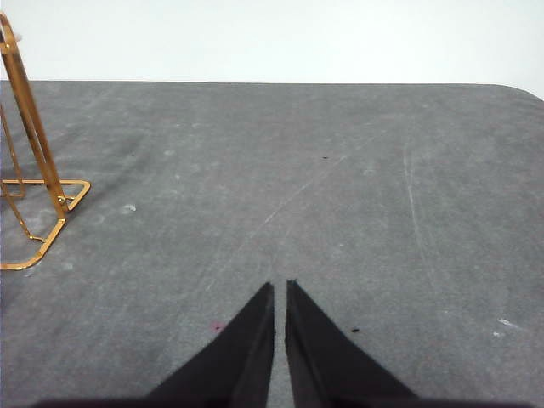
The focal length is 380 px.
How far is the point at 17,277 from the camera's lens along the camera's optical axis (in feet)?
0.935

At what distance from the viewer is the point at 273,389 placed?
21.7 centimetres

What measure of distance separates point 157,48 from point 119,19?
7.1 centimetres

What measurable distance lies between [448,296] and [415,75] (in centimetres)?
51.3

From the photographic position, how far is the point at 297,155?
454mm

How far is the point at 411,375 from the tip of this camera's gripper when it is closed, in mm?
146

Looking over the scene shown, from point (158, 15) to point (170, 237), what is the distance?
47.2cm

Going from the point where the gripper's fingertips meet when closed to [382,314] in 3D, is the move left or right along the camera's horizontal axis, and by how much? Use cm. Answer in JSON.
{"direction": "right", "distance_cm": 7.0}

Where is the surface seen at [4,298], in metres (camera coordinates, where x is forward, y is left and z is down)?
(0.268, 0.192, 0.067)

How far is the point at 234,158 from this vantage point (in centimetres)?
44.5

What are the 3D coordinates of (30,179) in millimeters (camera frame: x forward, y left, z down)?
(399, 258, -24)

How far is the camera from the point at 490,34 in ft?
2.107

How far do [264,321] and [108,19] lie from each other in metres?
0.697

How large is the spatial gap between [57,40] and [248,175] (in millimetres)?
489

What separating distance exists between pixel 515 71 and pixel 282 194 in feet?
1.804

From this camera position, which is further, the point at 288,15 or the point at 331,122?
the point at 288,15

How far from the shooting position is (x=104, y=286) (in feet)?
0.915

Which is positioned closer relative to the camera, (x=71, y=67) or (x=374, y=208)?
(x=374, y=208)

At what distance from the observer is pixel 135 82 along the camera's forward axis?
0.677 metres

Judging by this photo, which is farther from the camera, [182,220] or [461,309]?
[182,220]

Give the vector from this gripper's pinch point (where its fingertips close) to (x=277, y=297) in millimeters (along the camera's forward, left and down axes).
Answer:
(148, 2, 38)

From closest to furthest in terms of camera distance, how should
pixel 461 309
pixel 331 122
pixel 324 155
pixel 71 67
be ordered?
1. pixel 461 309
2. pixel 324 155
3. pixel 331 122
4. pixel 71 67

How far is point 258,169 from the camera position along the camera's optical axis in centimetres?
42.5

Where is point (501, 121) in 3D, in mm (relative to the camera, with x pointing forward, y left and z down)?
(553, -320, -117)

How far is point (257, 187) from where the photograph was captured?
39.4 cm

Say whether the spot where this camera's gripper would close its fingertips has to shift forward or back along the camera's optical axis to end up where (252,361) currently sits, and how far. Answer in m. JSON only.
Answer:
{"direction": "back", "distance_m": 0.043}

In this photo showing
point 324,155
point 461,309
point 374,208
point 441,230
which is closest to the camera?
point 461,309
